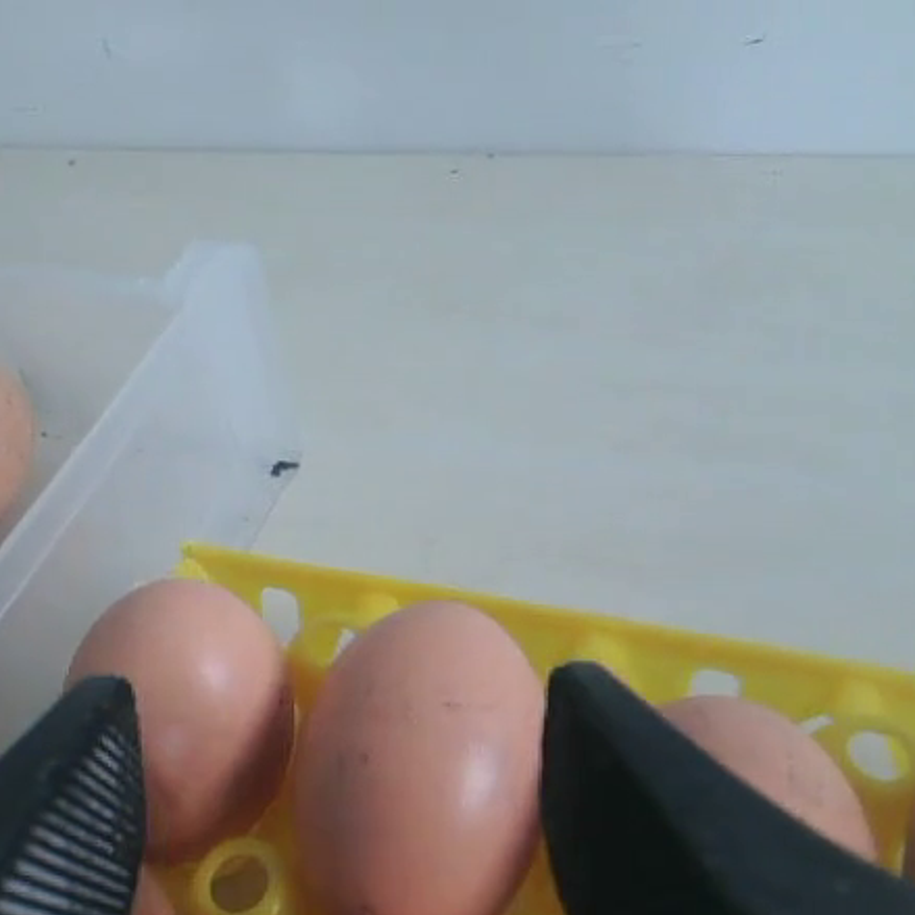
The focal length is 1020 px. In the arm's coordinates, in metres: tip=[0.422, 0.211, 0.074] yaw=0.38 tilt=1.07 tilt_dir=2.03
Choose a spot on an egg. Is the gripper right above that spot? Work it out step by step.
Egg: pixel (201, 657)
Going straight down, the gripper lands at: (368, 868)
Error right in the picture ≈ -0.026 m
Error up in the picture ≈ 0.034 m
Picture right, in the arm's axes = (cos(yaw), sin(yaw)) = (cos(0.38), sin(0.38)) = (0.929, 0.371)
Picture up, in the arm's axes = (-sin(yaw), cos(yaw)) = (-0.371, 0.929)
Move = error right × picture right + error up × picture up = -0.026 × (0.929, 0.371) + 0.034 × (-0.371, 0.929) = (-0.037, 0.022) m
Target = tip + move = (0.422, 0.211) + (-0.037, 0.022) = (0.385, 0.233) m
Length of the move = √((-0.037)² + 0.022²) = 0.043 m
Lined up (within 0.02 m)? 0.043 ≥ 0.02, so no
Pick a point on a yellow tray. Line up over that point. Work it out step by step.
Yellow tray: pixel (886, 720)
Going straight down, the gripper lands at: (368, 868)
Error right in the picture ≈ 0.088 m
Error up in the picture ≈ 0.028 m
Picture right, in the arm's axes = (cos(yaw), sin(yaw)) = (cos(0.38), sin(0.38)) = (0.929, 0.371)
Picture up, in the arm's axes = (-sin(yaw), cos(yaw)) = (-0.371, 0.929)
Move = error right × picture right + error up × picture up = 0.088 × (0.929, 0.371) + 0.028 × (-0.371, 0.929) = (0.071, 0.059) m
Target = tip + move = (0.422, 0.211) + (0.071, 0.059) = (0.493, 0.270) m
Length of the move = √(0.071² + 0.059²) = 0.092 m
Lined up before the move (within 0.02 m)? 0.092 ≥ 0.02, so no
